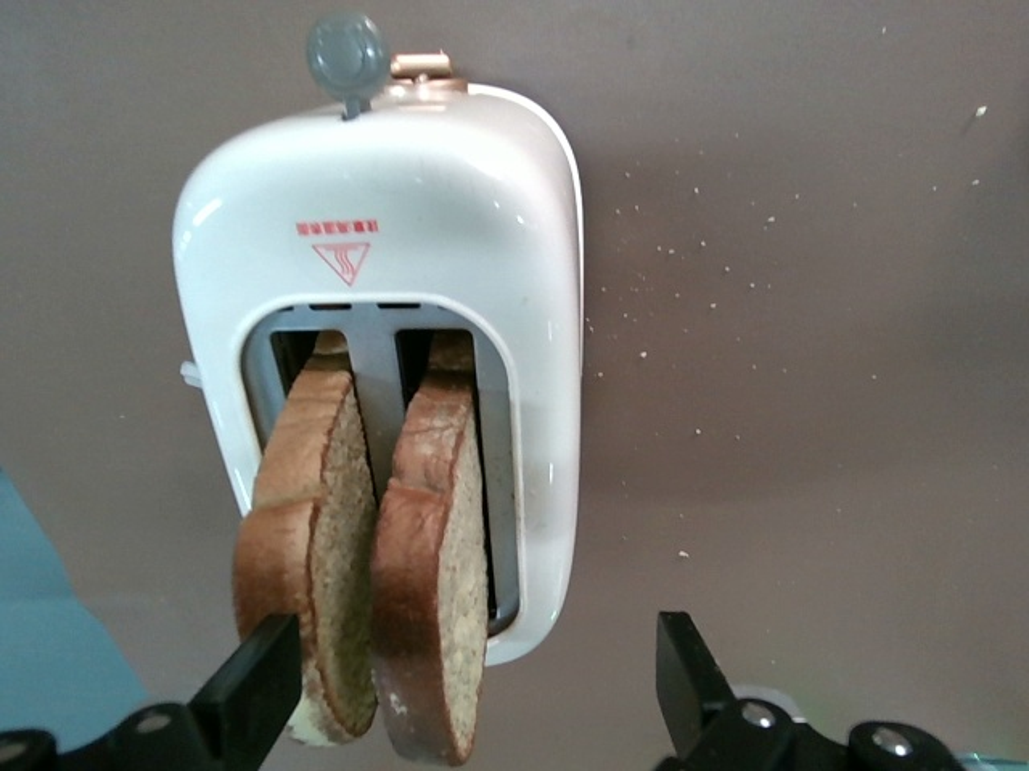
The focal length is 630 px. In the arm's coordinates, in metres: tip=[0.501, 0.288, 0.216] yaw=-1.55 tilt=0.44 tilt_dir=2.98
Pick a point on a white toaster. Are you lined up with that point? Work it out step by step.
White toaster: at (420, 216)
Where the gripper would land: (504, 484)
Error right in the picture ≈ -0.021 m
Error up in the picture ≈ 0.092 m
Picture right, in the arm's axes = (cos(yaw), sin(yaw)) = (cos(-1.55), sin(-1.55)) = (0.021, -1.000)
Picture up, in the arm's axes = (-sin(yaw), cos(yaw)) = (1.000, 0.021)
Move = error right × picture right + error up × picture up = -0.021 × (0.021, -1.000) + 0.092 × (1.000, 0.021) = (0.092, 0.023) m
Goal = tip + move = (0.501, 0.288) + (0.092, 0.023) = (0.593, 0.311) m
Length of the move = √(0.092² + 0.023²) = 0.095 m
Lined up (within 0.02 m)? 0.095 ≥ 0.02, so no
